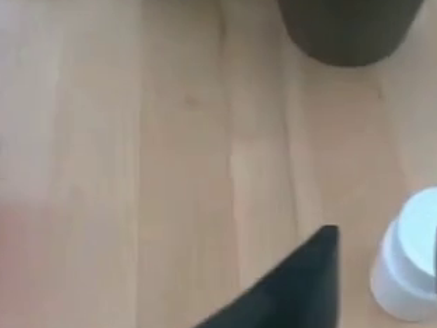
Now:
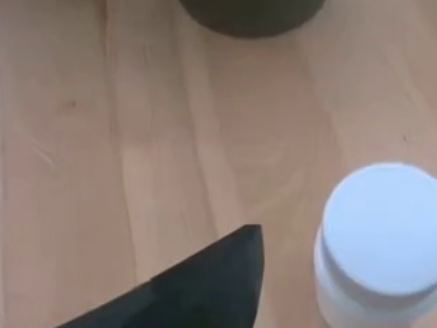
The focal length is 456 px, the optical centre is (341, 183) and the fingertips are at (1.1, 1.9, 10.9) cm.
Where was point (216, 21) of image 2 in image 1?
[313, 48]
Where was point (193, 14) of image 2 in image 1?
[295, 40]
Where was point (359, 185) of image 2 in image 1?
[427, 206]
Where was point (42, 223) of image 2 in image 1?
[167, 191]
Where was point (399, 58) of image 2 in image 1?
out of view
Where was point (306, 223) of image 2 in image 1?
[372, 225]
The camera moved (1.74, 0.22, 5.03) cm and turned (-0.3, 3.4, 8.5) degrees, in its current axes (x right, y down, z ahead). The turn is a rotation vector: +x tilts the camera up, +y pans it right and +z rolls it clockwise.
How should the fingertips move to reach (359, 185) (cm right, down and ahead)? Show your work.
Match in image 1: (427, 206)
Lens distortion: small
Without the rotation = (427, 206) rotated by (0.3, -3.4, -8.5) degrees = (402, 193)
Shift in x = 402 - 359 = 43 px
Pixels from centre = 402 - 341 = 61 px
Depth = (focal length × move right - pixels from centre × move ahead) / shift = (456 × 1.74 - 61 × 5.03) / 43 = (793.44 - 306.83) / 43 = 486.61 / 43 = 11.3 cm
Right of the camera = (x - centre x) × depth / focal length = (359 - 341) × 11.3 / 456 = 0.4 cm
Down from the camera = (y - centre y) × depth / focal length = (185 - 183) × 11.3 / 456 = 0.0 cm
Offset = (right, down, depth) - fingertips = (0.4, 0.0, 11.3) - (1.1, 1.9, 10.9) = (-0.7, -1.9, 0.4) cm
Between the fingers? maybe
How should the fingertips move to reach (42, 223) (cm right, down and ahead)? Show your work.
Match in image 1: (167, 191)
Lens distortion: small
Without the rotation = (167, 191) rotated by (0.3, -3.4, -8.5) degrees = (138, 217)
Shift in x = 138 - 42 = 96 px
Pixels from centre = 138 - 341 = -203 px
Depth = (focal length × move right - pixels from centre × move ahead) / shift = (456 × 1.74 - (-203) × 5.03) / 96 = (793.44 - (-1021.09)) / 96 = 1814.53 / 96 = 18.9 cm
Right of the camera = (x - centre x) × depth / focal length = (42 - 341) × 18.9 / 456 = -12.4 cm
Down from the camera = (y - centre y) × depth / focal length = (223 - 183) × 18.9 / 456 = 1.7 cm
Offset = (right, down, depth) - fingertips = (-12.4, 1.7, 18.9) - (1.1, 1.9, 10.9) = (-13.5, -0.2, 8.0) cm
Between the fingers? no
